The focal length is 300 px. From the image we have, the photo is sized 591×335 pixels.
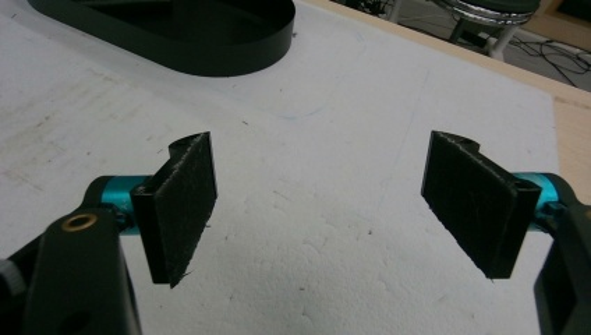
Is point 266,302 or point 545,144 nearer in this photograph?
point 266,302

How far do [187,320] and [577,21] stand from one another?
2.66 meters

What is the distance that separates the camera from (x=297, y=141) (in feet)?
0.75

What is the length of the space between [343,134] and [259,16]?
19.0 centimetres

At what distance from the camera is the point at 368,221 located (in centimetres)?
19.2

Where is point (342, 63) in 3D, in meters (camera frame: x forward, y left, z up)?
(0.301, -0.047, 0.103)

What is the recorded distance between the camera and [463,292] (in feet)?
0.56

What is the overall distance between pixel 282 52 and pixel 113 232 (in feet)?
0.84

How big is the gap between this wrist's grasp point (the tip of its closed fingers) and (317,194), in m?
0.09

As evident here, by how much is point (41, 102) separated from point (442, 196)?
0.27 meters

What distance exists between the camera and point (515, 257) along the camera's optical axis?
0.08m

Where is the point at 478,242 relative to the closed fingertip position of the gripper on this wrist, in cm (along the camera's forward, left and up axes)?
(-2.8, -4.2, -1.4)

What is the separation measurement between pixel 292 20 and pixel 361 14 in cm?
17.5

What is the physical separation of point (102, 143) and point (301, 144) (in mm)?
138

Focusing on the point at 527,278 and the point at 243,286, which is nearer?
the point at 243,286

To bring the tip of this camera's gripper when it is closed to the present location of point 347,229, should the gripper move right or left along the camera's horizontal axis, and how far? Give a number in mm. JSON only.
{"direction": "right", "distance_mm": 24}

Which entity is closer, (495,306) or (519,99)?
(495,306)

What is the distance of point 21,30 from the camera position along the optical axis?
10.76 inches

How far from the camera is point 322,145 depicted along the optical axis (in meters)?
0.23

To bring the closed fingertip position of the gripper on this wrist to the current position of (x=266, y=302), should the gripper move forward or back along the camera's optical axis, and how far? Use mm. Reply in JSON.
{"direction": "forward", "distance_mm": 43}

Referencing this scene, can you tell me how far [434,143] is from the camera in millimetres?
106

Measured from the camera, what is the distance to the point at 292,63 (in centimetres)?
29.0

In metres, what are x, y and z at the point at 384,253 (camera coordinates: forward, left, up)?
(0.180, -0.053, -0.051)

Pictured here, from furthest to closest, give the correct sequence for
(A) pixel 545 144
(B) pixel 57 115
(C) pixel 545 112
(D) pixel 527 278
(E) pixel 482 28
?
(E) pixel 482 28 → (C) pixel 545 112 → (A) pixel 545 144 → (B) pixel 57 115 → (D) pixel 527 278

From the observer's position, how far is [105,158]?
198 millimetres

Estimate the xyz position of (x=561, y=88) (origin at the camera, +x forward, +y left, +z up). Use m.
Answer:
(0.339, -0.300, 0.088)

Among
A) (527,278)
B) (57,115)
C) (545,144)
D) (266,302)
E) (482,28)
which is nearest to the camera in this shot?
(266,302)
